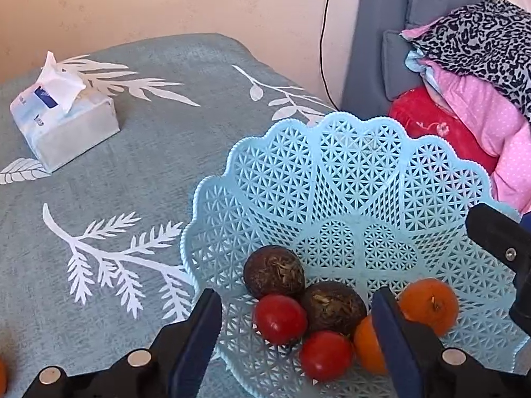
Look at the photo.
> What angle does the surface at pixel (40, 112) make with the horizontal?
10 degrees
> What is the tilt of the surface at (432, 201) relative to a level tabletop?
49 degrees
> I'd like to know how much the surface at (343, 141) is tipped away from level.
61 degrees
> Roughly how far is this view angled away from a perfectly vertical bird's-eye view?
43 degrees
